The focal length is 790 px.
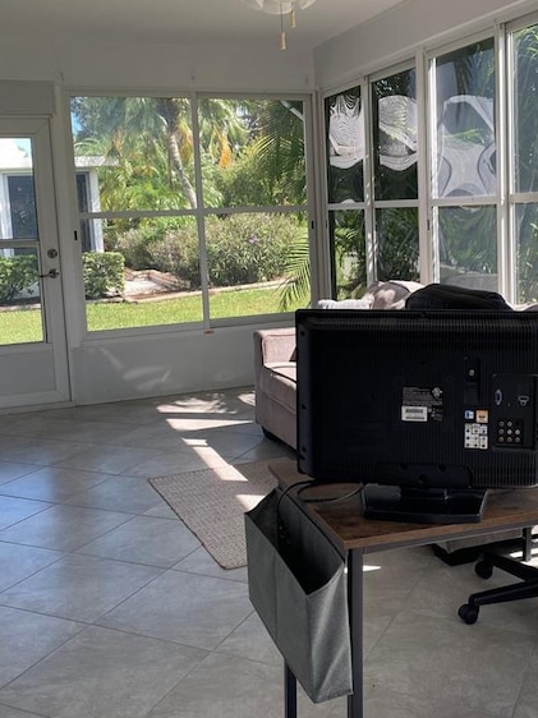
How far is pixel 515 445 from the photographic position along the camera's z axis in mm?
1719

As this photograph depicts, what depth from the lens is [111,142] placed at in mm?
6155

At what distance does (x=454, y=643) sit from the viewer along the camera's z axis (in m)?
2.65

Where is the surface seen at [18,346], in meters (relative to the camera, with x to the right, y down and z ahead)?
(-1.91, -0.10, 6.18)

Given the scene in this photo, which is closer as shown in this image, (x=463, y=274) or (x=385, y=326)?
(x=385, y=326)

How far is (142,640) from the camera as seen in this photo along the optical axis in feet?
9.09

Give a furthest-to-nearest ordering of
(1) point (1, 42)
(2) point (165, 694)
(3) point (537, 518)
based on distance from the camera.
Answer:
(1) point (1, 42) → (2) point (165, 694) → (3) point (537, 518)

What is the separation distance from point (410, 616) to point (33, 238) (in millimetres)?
4382

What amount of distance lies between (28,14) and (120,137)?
1.24m

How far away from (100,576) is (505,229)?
278cm

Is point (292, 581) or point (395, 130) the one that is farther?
point (395, 130)

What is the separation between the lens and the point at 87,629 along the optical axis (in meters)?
2.87

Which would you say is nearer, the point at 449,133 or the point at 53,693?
the point at 53,693

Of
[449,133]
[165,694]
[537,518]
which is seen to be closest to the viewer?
[537,518]

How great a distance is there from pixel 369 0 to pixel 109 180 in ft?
8.03

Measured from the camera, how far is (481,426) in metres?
1.72

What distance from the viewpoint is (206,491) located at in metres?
4.15

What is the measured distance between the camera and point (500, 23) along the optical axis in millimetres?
4172

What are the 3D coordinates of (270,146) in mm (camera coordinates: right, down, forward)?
(10, -1800, 6565)

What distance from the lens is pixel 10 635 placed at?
2.86 m

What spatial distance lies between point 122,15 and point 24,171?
145 centimetres

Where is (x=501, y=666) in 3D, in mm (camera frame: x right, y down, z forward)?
(727, 953, 2504)

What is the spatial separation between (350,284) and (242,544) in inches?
132
